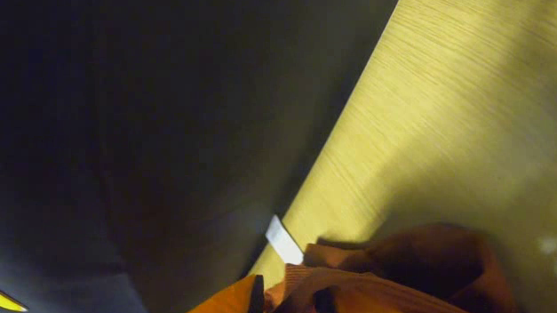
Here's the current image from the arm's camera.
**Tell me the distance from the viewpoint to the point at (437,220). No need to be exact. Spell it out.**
Two hundred one millimetres

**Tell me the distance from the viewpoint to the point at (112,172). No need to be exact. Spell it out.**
One hundred seventy-one millimetres

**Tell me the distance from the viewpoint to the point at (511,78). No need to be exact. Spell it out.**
One hundred forty-one millimetres

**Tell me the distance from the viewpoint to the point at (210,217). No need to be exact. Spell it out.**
Two hundred seventy-eight millimetres

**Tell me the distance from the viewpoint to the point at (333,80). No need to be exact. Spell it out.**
Two hundred forty-nine millimetres

